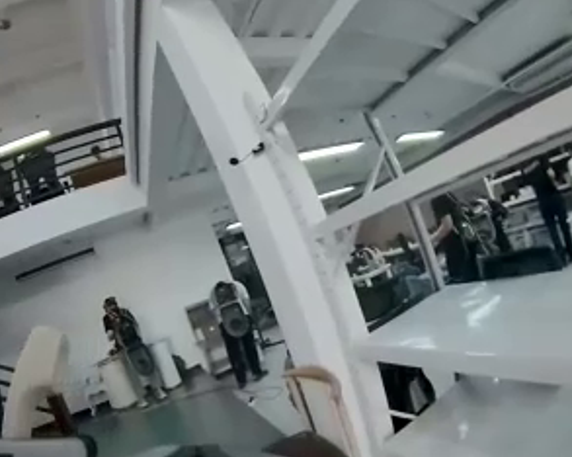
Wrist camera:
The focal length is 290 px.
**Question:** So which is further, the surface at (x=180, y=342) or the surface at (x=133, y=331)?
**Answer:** The surface at (x=180, y=342)

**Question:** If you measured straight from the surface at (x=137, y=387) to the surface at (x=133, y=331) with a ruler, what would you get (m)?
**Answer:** 0.81 metres

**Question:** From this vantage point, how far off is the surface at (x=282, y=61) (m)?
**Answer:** 2.19 metres

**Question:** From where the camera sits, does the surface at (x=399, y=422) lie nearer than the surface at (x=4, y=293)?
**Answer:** Yes

